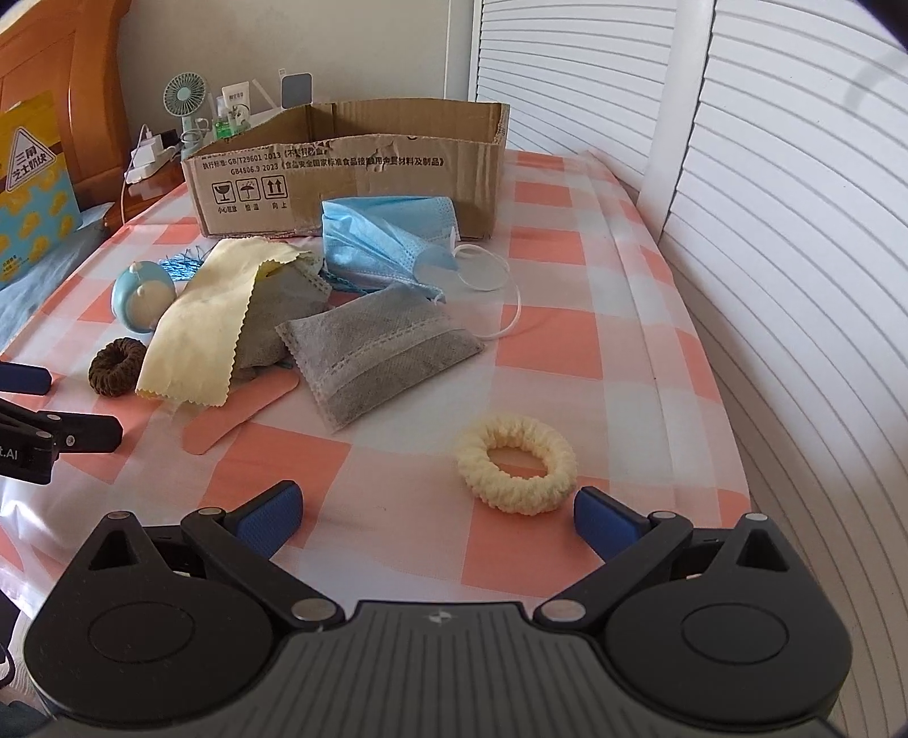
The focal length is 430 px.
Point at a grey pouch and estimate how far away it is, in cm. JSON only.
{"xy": [357, 355], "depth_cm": 18.9}
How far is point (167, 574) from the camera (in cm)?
6.1
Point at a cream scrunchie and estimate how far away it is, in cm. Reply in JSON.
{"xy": [509, 493], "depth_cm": 14.7}
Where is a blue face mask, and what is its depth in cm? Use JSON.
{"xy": [376, 239], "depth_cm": 20.4}
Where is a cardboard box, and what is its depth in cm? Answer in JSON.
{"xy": [263, 180], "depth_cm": 26.7}
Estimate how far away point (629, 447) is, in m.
0.174
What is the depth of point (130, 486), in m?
0.152
